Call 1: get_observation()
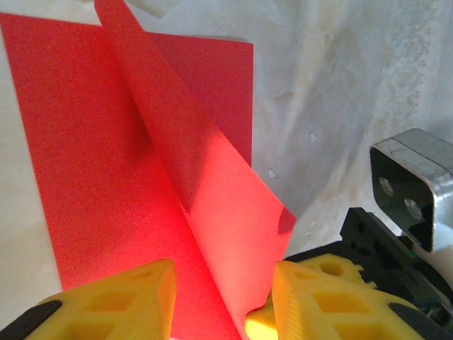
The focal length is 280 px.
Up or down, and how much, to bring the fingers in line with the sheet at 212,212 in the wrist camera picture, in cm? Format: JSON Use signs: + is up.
{"up_cm": 1.1}

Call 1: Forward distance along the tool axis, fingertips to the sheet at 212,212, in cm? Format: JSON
{"result_cm": 2.0}

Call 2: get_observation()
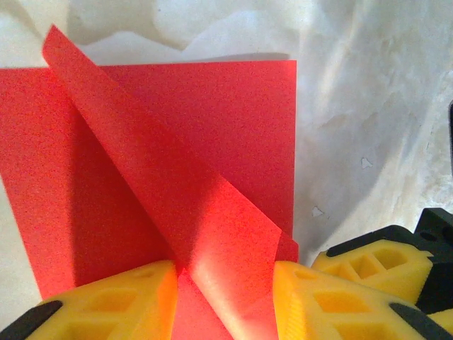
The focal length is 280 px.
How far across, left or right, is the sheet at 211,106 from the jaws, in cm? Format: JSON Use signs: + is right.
{"right_cm": -0.4}

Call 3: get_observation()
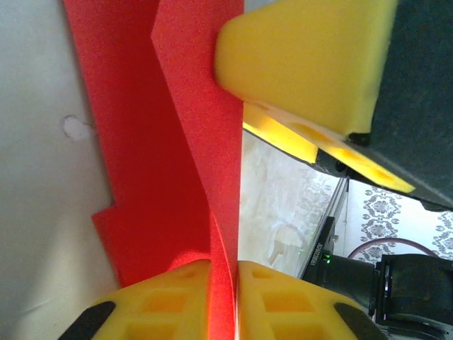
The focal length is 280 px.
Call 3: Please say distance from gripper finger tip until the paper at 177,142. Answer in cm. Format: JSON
{"result_cm": 4.8}

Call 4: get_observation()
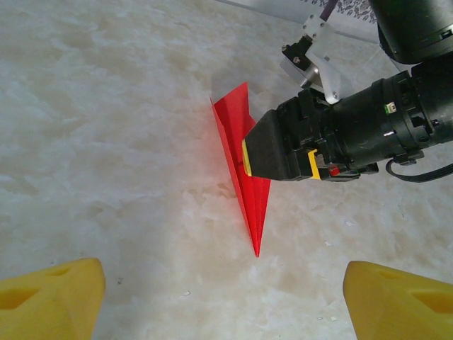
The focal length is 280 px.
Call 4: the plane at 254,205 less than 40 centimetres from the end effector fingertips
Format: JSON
{"result": true}

